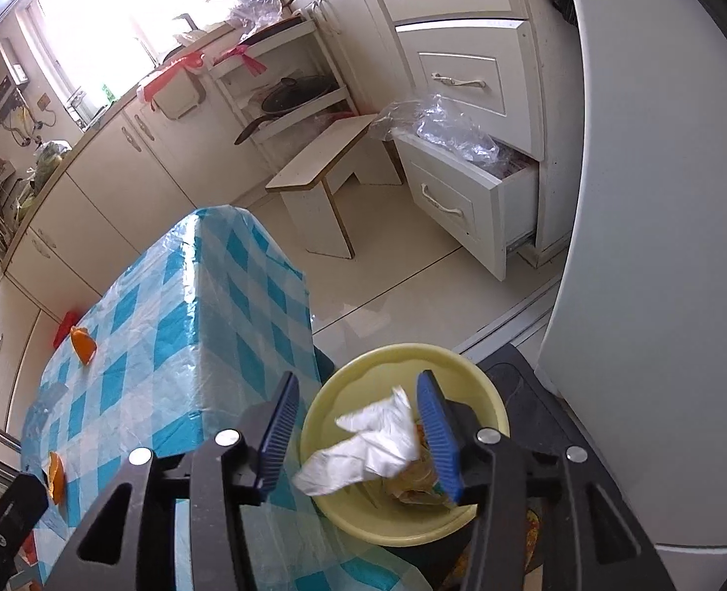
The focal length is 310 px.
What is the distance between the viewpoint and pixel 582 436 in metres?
0.38

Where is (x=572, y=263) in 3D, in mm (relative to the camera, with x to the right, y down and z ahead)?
(193, -31, 233)

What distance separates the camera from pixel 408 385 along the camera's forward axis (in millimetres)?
358

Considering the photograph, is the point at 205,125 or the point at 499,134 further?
the point at 205,125

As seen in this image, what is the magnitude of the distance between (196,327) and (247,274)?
0.692ft

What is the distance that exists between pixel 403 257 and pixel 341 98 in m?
0.60

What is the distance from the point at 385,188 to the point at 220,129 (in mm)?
685

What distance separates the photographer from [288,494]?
0.667ft

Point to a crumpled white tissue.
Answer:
(366,451)

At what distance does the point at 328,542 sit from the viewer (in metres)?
0.21

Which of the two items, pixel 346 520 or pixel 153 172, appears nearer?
pixel 346 520

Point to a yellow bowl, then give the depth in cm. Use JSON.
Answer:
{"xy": [477, 374], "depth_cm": 28.1}

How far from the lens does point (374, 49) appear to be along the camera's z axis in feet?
1.80

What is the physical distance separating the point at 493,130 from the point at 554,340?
1.112 ft

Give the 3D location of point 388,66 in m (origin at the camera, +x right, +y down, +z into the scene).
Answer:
(0.061, -0.533, 0.561)

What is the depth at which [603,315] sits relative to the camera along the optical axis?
22.3 centimetres

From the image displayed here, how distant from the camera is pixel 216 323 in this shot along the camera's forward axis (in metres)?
0.24

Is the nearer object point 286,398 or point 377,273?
point 286,398

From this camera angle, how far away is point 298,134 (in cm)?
91.8
